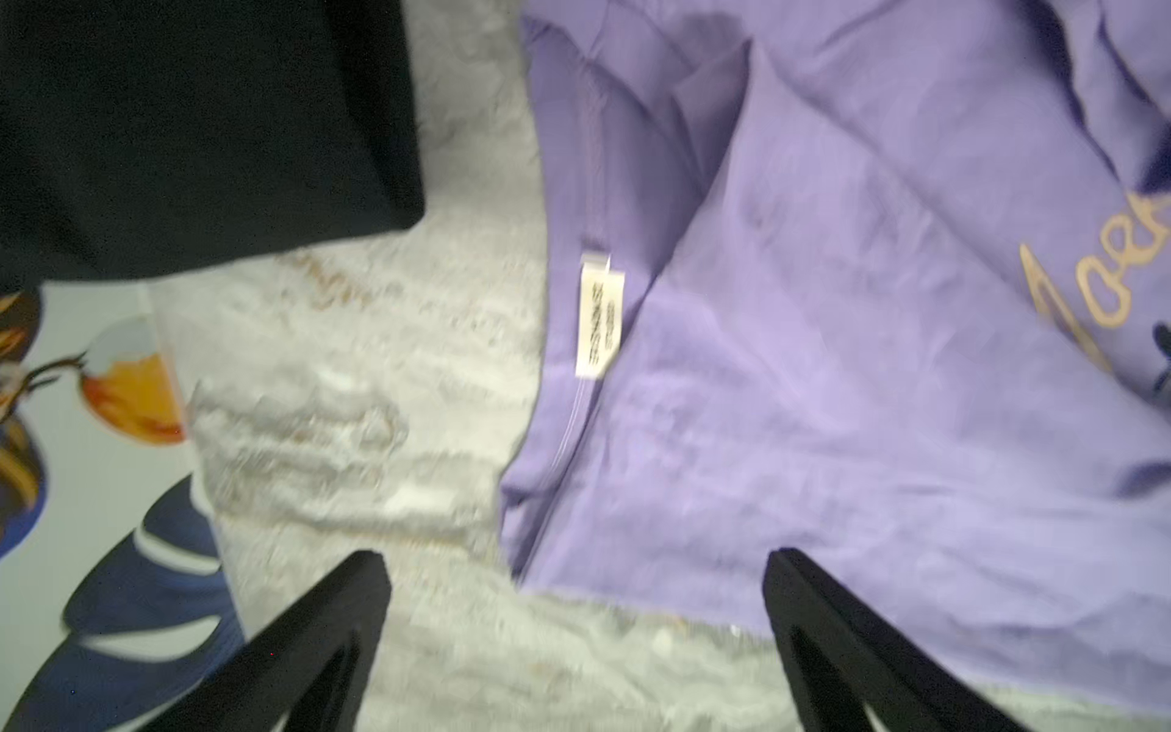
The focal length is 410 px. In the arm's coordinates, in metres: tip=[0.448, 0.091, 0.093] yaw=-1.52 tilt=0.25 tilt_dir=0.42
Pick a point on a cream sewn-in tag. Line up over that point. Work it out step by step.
Cream sewn-in tag: pixel (599, 318)
Going straight down, the gripper lands at: (594, 422)
Error right in the picture ≈ 0.002 m
Error up in the picture ≈ 0.042 m
Picture right, in the arm's axes = (cos(yaw), sin(yaw)) = (cos(-1.52), sin(-1.52)) = (0.051, -0.999)
Picture up, in the arm's axes = (-sin(yaw), cos(yaw)) = (0.999, 0.051)
Move = error right * picture right + error up * picture up = 0.002 * (0.051, -0.999) + 0.042 * (0.999, 0.051) = (0.042, 0.000) m
Target = tip + move = (0.448, 0.091) + (0.042, 0.000) = (0.490, 0.091) m
Distance to move = sqrt(0.042^2 + 0.000^2) = 0.042 m
Lined up to begin with (within 0.02 m)? 0.042 >= 0.02, so no
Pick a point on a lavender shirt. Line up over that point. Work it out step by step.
Lavender shirt: pixel (843, 186)
Going straight down, the gripper lands at: (594, 422)
Error right in the picture ≈ 0.087 m
Error up in the picture ≈ 0.088 m
Picture right, in the arm's axes = (cos(yaw), sin(yaw)) = (cos(-1.52), sin(-1.52)) = (0.051, -0.999)
Picture up, in the arm's axes = (-sin(yaw), cos(yaw)) = (0.999, 0.051)
Move = error right * picture right + error up * picture up = 0.087 * (0.051, -0.999) + 0.088 * (0.999, 0.051) = (0.092, -0.082) m
Target = tip + move = (0.448, 0.091) + (0.092, -0.082) = (0.540, 0.009) m
Distance to move = sqrt(0.092^2 + (-0.082)^2) = 0.123 m
Lined up to begin with (within 0.02 m)? 0.123 >= 0.02, so no
